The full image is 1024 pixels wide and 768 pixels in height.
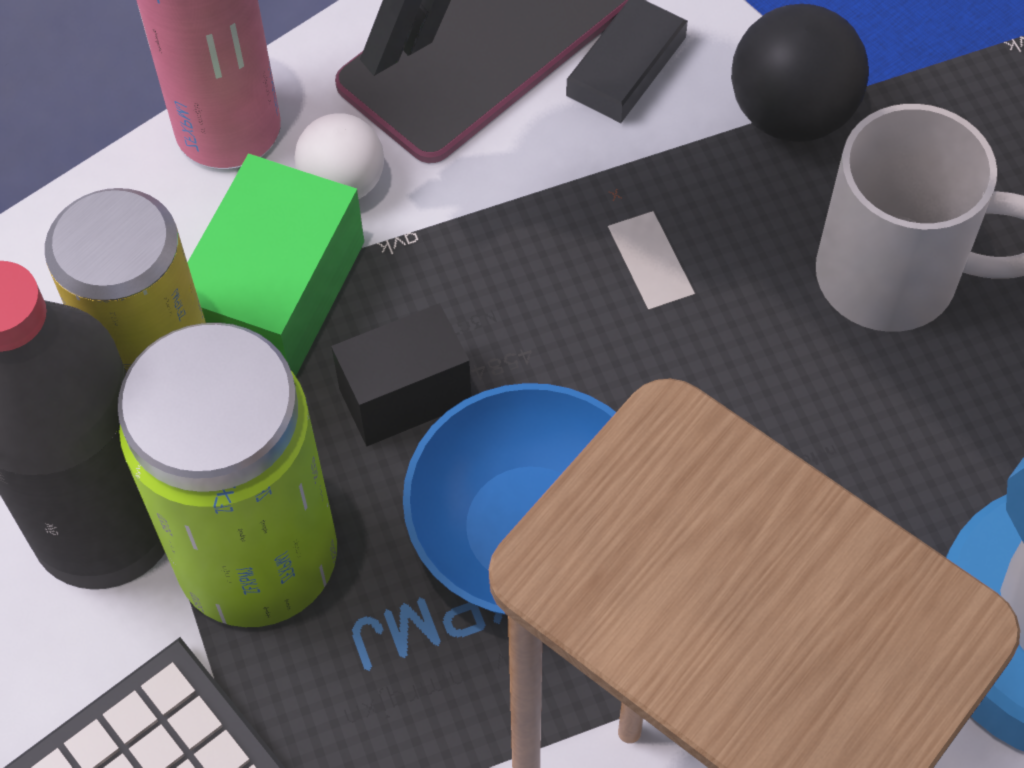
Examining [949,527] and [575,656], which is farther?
[949,527]

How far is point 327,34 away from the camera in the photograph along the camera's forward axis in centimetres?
95.3

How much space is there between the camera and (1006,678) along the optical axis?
745 millimetres

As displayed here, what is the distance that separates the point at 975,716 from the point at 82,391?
0.39 meters

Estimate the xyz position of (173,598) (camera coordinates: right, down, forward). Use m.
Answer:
(-0.147, 0.093, 0.803)

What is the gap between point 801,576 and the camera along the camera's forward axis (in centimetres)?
49.4

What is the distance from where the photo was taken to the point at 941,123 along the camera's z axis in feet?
2.70

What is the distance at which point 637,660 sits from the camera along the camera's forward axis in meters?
0.48

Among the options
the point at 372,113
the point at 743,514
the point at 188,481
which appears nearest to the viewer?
the point at 743,514

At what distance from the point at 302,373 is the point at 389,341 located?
59 mm

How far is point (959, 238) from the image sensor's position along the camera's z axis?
2.636 feet

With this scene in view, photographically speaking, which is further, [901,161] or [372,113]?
[372,113]

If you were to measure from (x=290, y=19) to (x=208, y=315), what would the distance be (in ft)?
2.04

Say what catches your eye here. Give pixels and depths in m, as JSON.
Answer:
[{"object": "ball", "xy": [800, 72], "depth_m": 0.864}]

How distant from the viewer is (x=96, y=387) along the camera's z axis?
2.273 feet

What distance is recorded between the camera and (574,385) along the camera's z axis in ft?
2.79

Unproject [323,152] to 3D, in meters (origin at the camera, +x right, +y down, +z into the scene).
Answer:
(-0.088, -0.109, 0.868)

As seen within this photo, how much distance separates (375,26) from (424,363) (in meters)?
0.15
